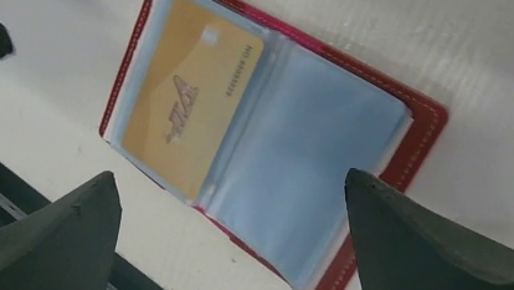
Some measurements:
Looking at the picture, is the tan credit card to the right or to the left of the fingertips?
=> left
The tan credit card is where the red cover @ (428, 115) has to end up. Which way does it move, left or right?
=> left
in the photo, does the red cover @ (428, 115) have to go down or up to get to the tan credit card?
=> up
